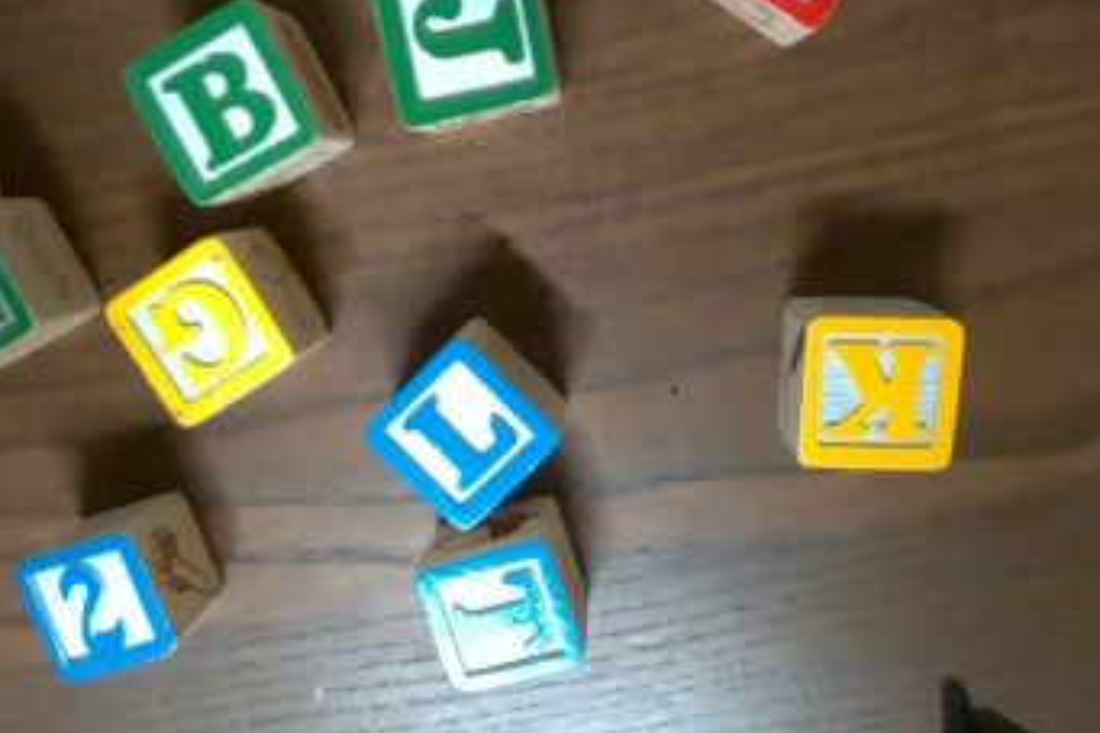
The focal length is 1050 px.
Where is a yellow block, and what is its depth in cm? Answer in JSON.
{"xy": [220, 318], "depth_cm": 21.1}
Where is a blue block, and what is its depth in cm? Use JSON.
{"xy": [98, 608], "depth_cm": 23.0}
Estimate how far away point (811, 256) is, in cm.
22.9
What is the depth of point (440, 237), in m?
0.234
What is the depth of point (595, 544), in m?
0.250
